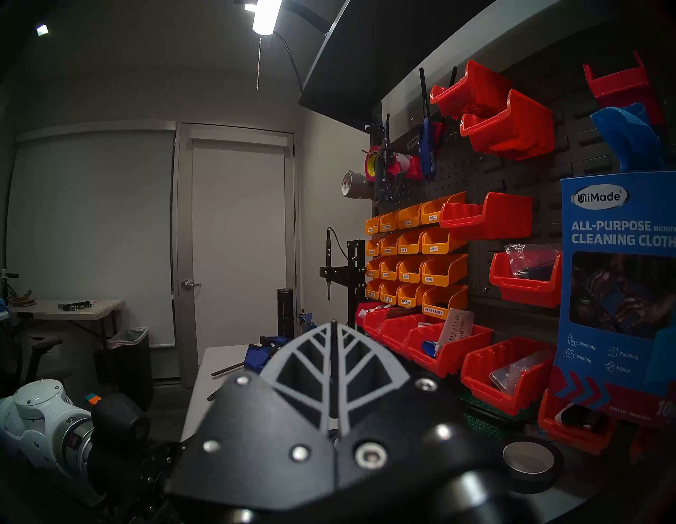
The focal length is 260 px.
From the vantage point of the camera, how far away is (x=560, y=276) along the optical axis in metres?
0.292

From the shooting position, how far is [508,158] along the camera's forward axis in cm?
44.7

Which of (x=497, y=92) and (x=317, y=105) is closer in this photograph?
(x=497, y=92)

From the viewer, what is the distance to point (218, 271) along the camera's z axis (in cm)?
227.3

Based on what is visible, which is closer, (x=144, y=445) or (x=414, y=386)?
(x=414, y=386)

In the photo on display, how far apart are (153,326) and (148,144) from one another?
63.90 inches

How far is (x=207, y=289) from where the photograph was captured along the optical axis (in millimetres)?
2237

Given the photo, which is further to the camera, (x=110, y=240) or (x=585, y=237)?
(x=110, y=240)

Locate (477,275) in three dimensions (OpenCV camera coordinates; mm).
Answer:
(338, 37, 585)

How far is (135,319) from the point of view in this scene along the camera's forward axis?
6.662 ft

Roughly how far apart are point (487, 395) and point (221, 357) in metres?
0.722

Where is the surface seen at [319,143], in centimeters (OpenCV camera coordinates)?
(-11.1, -88.2, 190.8)

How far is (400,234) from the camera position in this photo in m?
0.831

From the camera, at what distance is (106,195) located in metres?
1.933

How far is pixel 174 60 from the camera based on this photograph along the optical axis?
192.8 cm

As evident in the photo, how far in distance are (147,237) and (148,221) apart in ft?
0.452

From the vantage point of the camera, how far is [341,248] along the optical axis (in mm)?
1549

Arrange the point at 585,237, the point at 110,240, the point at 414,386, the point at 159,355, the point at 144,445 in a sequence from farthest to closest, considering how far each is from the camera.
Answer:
the point at 159,355, the point at 110,240, the point at 585,237, the point at 144,445, the point at 414,386

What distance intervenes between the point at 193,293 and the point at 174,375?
0.794 metres

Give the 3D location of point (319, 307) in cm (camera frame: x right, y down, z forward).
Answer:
(-11.4, 36.7, 199.1)

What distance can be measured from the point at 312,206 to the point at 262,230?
0.618 metres

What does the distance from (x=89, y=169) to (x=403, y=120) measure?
259.3 centimetres

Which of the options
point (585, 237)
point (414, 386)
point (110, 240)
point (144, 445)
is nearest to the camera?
point (414, 386)
